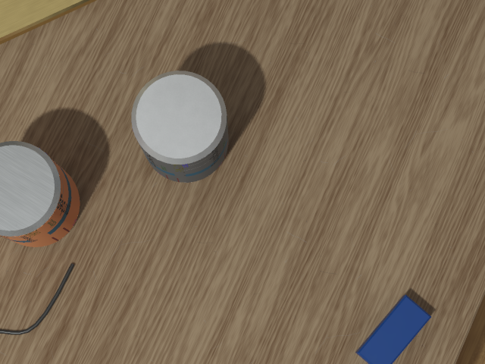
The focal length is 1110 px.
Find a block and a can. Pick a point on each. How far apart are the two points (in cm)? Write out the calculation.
Block: at (394, 333), depth ≈ 92.0 cm
Can: at (181, 126), depth ≈ 85.1 cm
Gap across the image ≈ 24.2 cm
Depth gap = 92.0 − 85.1 = 6.9 cm
Distance = √(gap across the image² + depth gap²) = √(24.2² + 6.9²) = 25.2 cm
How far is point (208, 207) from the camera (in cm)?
95.4
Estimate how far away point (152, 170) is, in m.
0.958
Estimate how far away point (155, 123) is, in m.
0.852
